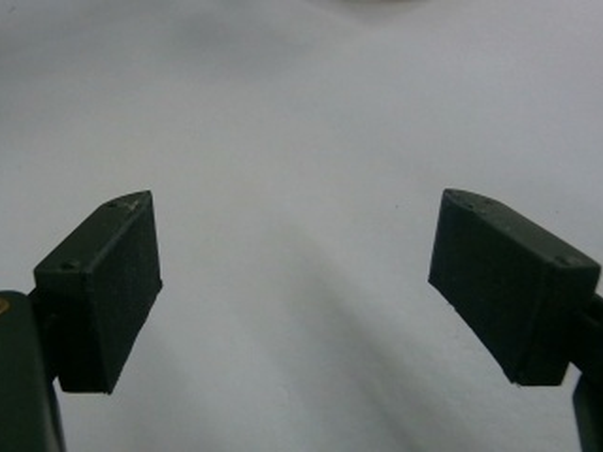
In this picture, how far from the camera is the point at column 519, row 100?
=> About 20.5cm
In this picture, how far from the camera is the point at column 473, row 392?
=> About 13.3cm
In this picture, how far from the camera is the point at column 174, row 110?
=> About 23.3cm
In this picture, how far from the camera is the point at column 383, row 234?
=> About 17.0cm
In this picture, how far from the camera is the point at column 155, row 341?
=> About 15.4cm
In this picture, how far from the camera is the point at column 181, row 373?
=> About 14.6cm
